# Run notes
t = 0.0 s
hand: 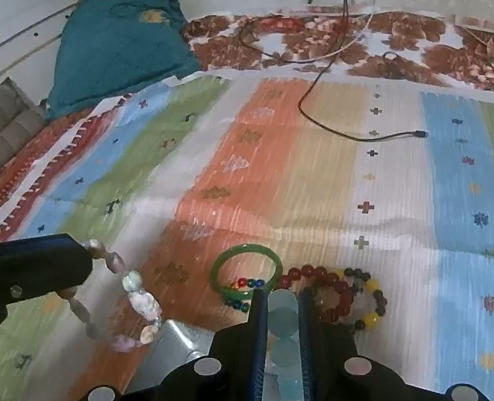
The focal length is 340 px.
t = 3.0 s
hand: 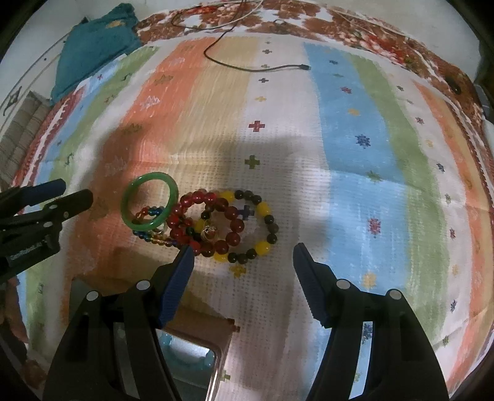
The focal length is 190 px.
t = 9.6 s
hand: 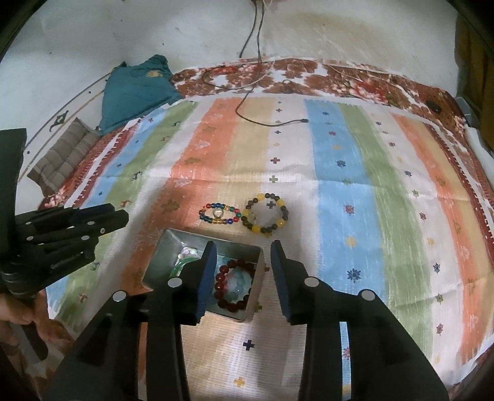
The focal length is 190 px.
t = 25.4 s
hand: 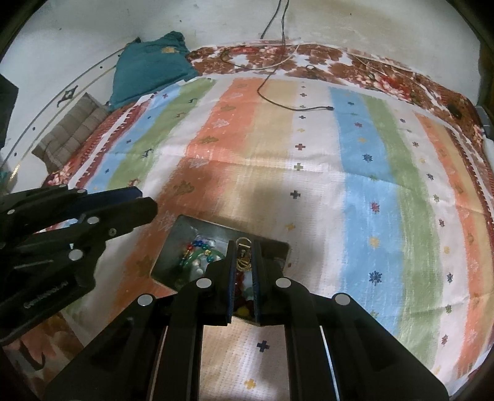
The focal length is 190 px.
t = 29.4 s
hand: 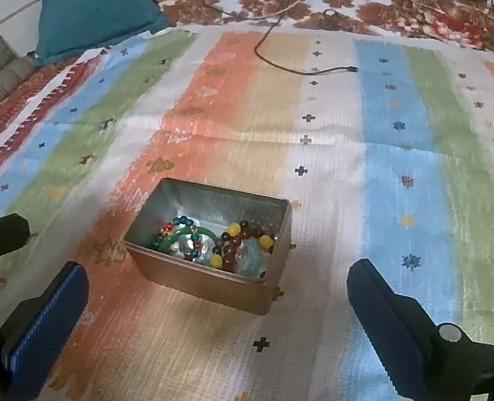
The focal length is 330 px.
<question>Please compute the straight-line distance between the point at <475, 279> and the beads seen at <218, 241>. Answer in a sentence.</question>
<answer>The distance from the point at <475, 279> to the beads seen at <218, 241> is 28.5 cm.</answer>
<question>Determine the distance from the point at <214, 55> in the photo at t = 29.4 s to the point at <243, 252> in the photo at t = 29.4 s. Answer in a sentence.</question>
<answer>The point at <214, 55> in the photo at t = 29.4 s and the point at <243, 252> in the photo at t = 29.4 s sit about 48.0 cm from each other.</answer>
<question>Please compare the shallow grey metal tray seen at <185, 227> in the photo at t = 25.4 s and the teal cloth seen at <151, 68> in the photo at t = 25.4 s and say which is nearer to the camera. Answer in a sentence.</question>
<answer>Looking at the shallow grey metal tray seen at <185, 227> in the photo at t = 25.4 s and the teal cloth seen at <151, 68> in the photo at t = 25.4 s, what sits nearer the lens is the shallow grey metal tray.</answer>
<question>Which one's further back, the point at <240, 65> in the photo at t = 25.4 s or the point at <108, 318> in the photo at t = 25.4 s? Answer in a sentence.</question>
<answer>Given the point at <240, 65> in the photo at t = 25.4 s and the point at <108, 318> in the photo at t = 25.4 s, the farther one from the lens is the point at <240, 65> in the photo at t = 25.4 s.</answer>
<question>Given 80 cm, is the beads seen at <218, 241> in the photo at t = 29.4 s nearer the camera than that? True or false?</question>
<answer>true</answer>
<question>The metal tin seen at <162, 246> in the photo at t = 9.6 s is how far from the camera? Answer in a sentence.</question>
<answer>The metal tin seen at <162, 246> in the photo at t = 9.6 s has a depth from the camera of 23.8 cm.</answer>
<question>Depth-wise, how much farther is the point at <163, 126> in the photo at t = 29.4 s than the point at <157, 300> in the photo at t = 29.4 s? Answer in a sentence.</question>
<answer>From the camera, the point at <163, 126> in the photo at t = 29.4 s is more distant than the point at <157, 300> in the photo at t = 29.4 s by 18.6 cm.</answer>
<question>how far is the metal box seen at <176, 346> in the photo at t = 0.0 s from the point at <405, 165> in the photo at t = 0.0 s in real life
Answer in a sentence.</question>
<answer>The distance separating the point at <405, 165> in the photo at t = 0.0 s and the metal box seen at <176, 346> in the photo at t = 0.0 s is roughly 35.7 cm.</answer>
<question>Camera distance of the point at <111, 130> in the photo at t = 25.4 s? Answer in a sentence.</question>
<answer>The estimated depth of the point at <111, 130> in the photo at t = 25.4 s from the camera is 50.1 cm.</answer>
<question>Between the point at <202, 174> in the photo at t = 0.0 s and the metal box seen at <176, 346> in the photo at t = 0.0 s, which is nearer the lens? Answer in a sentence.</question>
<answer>Of the two, the metal box seen at <176, 346> in the photo at t = 0.0 s and the point at <202, 174> in the photo at t = 0.0 s, the one nearest the camera is the metal box seen at <176, 346> in the photo at t = 0.0 s.</answer>
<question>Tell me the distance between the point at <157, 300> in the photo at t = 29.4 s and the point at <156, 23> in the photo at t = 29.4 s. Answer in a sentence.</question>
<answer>The distance of the point at <157, 300> in the photo at t = 29.4 s from the point at <156, 23> in the photo at t = 29.4 s is about 78.0 cm.</answer>
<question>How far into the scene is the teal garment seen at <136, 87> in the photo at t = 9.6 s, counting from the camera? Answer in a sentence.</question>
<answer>The teal garment seen at <136, 87> in the photo at t = 9.6 s appears at a camera distance of 66.3 cm.</answer>
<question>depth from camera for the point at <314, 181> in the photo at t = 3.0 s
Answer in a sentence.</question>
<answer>The range from the camera to the point at <314, 181> in the photo at t = 3.0 s is 18.7 cm.</answer>
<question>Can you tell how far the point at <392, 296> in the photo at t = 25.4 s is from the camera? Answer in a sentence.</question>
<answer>The range from the camera to the point at <392, 296> in the photo at t = 25.4 s is 18.4 cm.</answer>
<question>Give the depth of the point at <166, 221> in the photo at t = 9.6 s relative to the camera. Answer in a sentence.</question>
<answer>From where the picture was taken, the point at <166, 221> in the photo at t = 9.6 s is about 32.4 cm away.</answer>
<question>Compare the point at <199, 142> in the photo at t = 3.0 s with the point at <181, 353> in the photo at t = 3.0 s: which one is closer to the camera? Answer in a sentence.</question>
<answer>Between the point at <199, 142> in the photo at t = 3.0 s and the point at <181, 353> in the photo at t = 3.0 s, the one that comes first in depth is the point at <181, 353> in the photo at t = 3.0 s.</answer>
